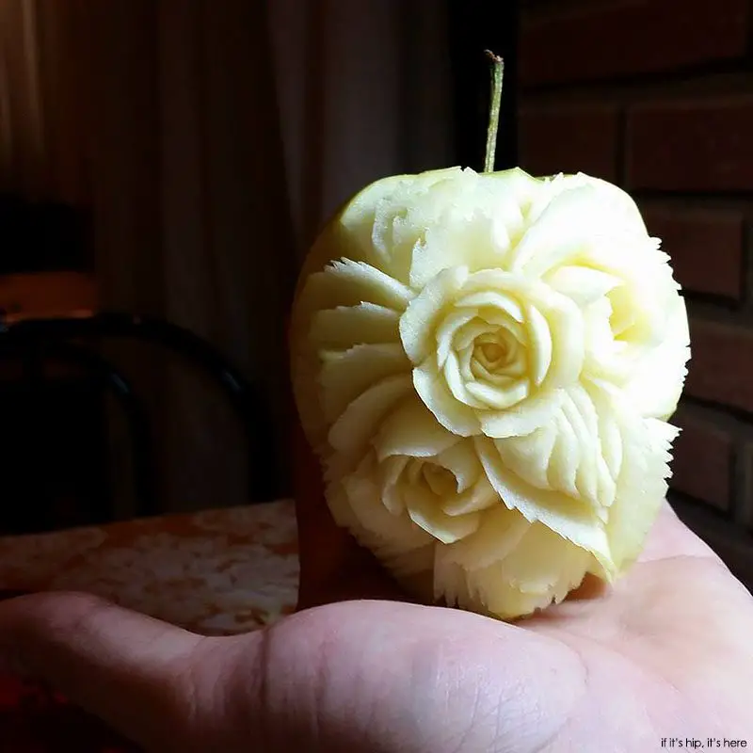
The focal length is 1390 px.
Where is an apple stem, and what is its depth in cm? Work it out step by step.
Location: (493, 109)
Endpoints: (489, 171), (497, 55)
Span in pixels = √((497 − 489)² + (171 − 55)²) = 116 px
Physical span ≈ 2.2 cm
Distance = focal length × physical span / span in pixels = 1390 × 2.2 / 116 = 26.4 cm
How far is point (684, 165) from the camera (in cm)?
36.9
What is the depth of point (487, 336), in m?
0.236
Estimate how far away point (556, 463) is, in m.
0.237
